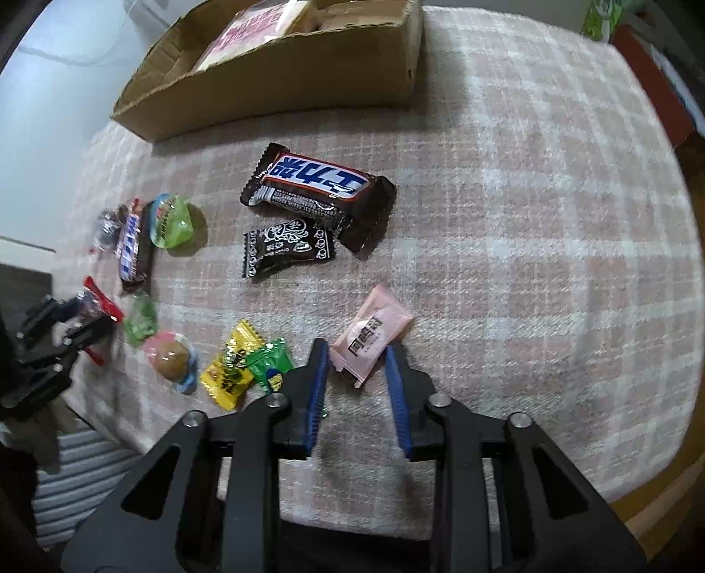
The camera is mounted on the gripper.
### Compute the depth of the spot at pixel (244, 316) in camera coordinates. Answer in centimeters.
14.4 cm

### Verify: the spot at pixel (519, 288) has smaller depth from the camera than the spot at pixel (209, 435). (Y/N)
N

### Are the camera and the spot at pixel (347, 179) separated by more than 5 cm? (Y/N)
Y

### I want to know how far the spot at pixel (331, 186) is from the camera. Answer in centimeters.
12.0 cm

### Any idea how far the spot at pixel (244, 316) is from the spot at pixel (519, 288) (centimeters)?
14.4 cm

